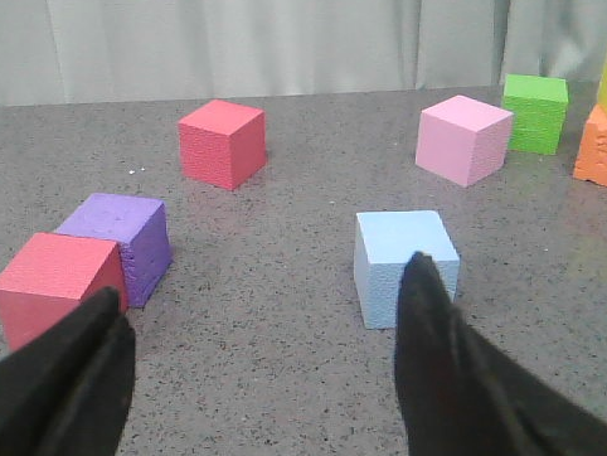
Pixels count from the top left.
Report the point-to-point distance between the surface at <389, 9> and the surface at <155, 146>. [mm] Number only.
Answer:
326
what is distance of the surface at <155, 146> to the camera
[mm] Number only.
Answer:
668
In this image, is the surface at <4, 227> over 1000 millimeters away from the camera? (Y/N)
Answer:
N
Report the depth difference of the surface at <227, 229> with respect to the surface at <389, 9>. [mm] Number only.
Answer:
-201
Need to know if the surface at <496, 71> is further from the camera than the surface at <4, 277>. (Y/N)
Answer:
Y
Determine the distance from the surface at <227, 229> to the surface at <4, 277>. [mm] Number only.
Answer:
197
